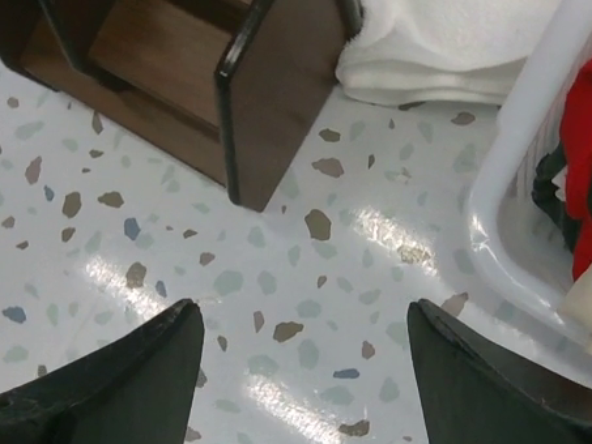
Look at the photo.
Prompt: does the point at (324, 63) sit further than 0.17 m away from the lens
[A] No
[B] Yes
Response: [B]

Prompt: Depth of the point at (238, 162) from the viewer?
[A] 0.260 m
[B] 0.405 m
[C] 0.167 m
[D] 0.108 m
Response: [A]

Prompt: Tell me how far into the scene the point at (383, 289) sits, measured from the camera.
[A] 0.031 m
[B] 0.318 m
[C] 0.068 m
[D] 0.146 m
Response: [B]

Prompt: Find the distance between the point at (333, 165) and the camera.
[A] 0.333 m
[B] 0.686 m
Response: [A]

